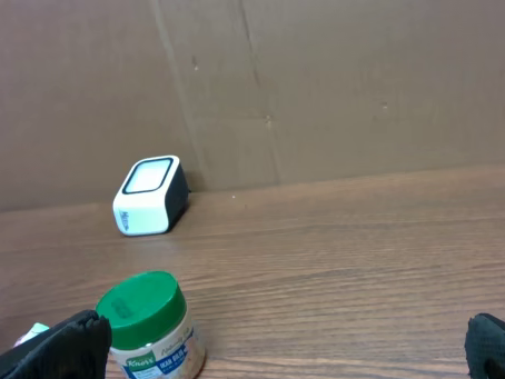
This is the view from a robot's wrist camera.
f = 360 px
Measuring the gap starting at the jar and ending at the gripper, which direction would the ruler point, from the camera's view, left or right?
Answer:
Right.
Does the jar fall inside the right half of the frame?
Answer:
No.
To move the green lid farther from the middle of the picture, which way would it have to go, left or right?
Answer:
Left.
If the green lid were slid right in the camera's view with the gripper held still, would the two get closer?
Answer:
Yes.
